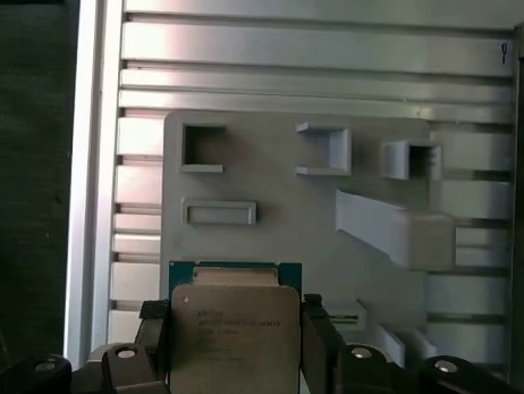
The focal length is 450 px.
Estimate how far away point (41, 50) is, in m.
1.231
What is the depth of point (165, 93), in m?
0.376
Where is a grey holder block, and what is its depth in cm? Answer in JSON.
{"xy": [416, 239], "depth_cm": 22.6}
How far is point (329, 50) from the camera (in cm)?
37.5
